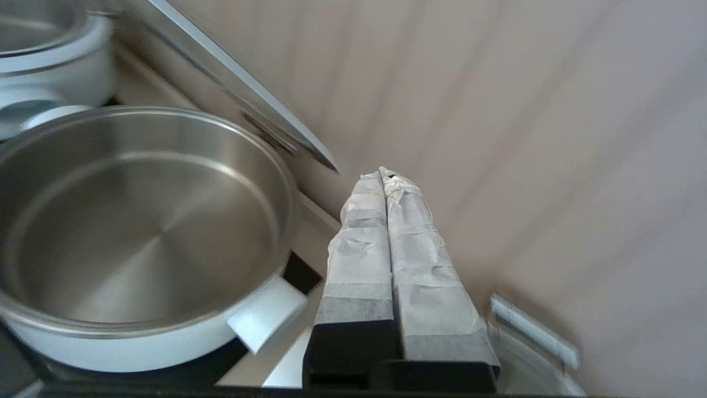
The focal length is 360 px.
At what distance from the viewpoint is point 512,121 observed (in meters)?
0.339

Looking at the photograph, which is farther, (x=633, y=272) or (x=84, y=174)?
(x=84, y=174)

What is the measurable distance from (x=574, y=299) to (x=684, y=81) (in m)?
0.234

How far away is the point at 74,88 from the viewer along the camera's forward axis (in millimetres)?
518

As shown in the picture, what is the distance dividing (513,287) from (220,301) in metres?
0.331

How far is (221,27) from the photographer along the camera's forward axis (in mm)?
528

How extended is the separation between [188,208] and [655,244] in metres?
0.533

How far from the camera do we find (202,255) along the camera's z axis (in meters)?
0.457

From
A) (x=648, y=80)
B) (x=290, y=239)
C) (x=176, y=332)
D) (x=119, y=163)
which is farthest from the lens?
(x=119, y=163)

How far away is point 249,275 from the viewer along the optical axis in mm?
451

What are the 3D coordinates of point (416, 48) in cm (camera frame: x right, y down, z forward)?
(6.5, -15.7, 36.4)

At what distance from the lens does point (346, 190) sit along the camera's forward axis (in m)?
0.524

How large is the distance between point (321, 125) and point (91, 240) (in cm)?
32.3

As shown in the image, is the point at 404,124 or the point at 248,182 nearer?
the point at 404,124

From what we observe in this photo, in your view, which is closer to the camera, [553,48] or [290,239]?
[553,48]

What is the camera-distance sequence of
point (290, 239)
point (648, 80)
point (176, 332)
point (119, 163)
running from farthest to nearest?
point (119, 163) > point (290, 239) > point (176, 332) > point (648, 80)

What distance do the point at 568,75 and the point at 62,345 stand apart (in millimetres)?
494

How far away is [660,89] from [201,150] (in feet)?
1.736

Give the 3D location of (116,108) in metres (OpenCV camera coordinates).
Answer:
(-0.312, -0.122, 0.460)

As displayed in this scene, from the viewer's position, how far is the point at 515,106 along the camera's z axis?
1.087 ft

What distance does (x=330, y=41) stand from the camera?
42.5 centimetres

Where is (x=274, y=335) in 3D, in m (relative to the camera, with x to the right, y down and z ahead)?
(-0.078, 0.134, 0.351)

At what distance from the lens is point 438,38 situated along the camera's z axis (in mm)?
346
